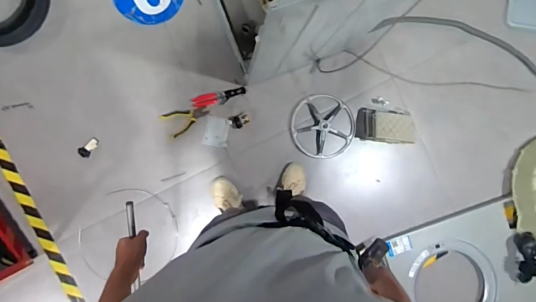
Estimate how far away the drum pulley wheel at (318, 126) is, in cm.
152.2
